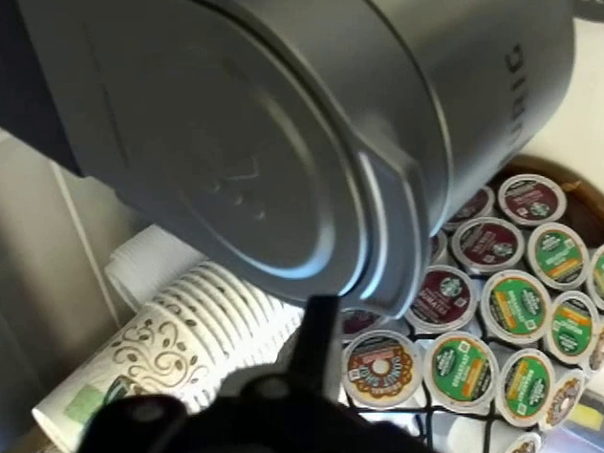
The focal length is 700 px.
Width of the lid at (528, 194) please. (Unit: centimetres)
5.2 cm
